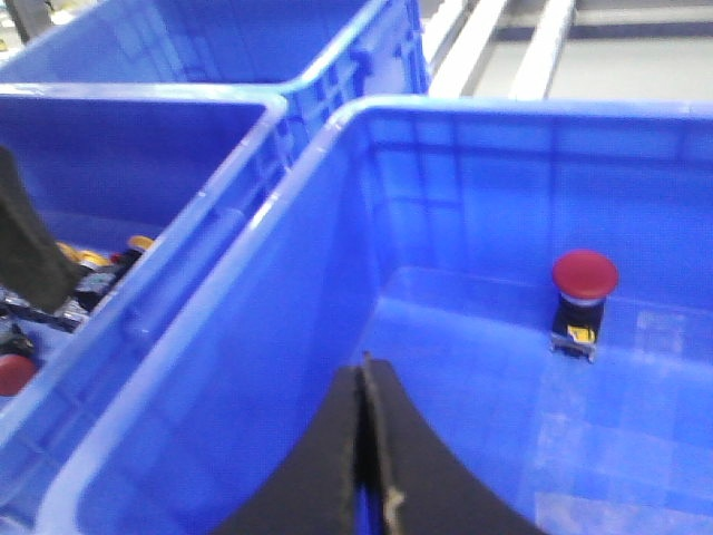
What is the depth value of the spot at (457,402)?
about 364 millimeters
Could you estimate how far the spot at (86,126) is from the camera?
about 508 millimeters
Which lies at a shorter distance from the camera: the spot at (585,26) or the spot at (177,106)?
the spot at (177,106)
